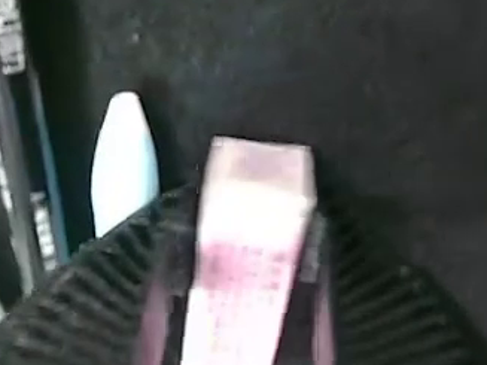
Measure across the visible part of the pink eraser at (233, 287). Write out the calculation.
Actual size ~ 1.8 cm
Endpoints: (190, 282), (291, 294)
Size in pixels = sqrt((291 - 190)**2 + (294 - 282)**2) = 102 px
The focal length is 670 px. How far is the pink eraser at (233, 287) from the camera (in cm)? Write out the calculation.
Depth = focal length * actual size / size in pixels = 670 * 1.8 / 102 = 11.8 cm
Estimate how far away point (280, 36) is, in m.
0.110
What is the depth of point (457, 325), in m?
0.094
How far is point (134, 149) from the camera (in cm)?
11.7
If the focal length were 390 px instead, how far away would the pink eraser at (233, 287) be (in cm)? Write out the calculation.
Depth = focal length * actual size / size in pixels = 390 * 1.8 / 102 = 6.9 cm
